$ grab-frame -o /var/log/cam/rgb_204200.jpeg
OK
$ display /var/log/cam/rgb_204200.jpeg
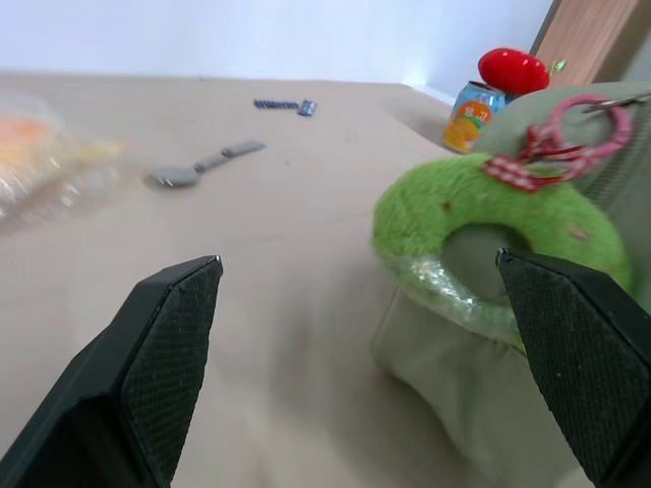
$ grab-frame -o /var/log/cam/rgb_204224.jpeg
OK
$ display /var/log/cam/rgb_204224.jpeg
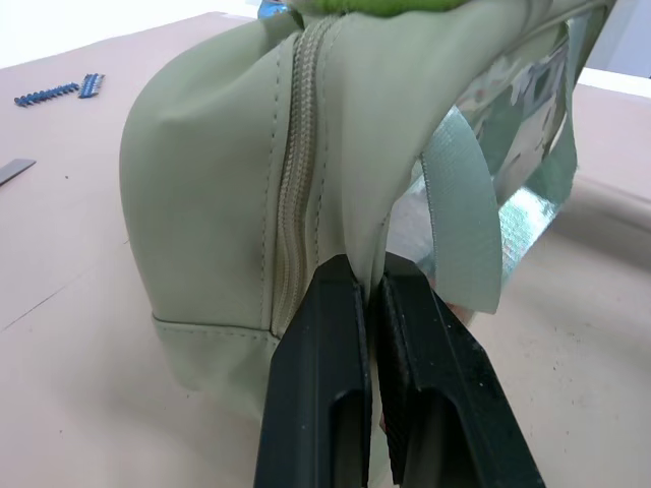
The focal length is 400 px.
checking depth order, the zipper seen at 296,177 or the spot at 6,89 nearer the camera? zipper seen at 296,177
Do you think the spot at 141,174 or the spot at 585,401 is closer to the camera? spot at 141,174
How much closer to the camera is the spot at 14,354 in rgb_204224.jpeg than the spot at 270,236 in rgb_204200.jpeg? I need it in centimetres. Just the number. 9.1
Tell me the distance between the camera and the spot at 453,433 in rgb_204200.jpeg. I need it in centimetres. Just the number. 16.9
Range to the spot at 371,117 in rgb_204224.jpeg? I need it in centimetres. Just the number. 8.3
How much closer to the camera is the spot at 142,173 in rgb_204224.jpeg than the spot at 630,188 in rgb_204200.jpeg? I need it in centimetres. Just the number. 2.0
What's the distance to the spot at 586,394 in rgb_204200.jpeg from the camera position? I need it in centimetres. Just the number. 6.9
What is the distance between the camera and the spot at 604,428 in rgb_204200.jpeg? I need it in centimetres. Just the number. 6.4
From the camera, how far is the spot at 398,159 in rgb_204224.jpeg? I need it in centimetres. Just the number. 7.9
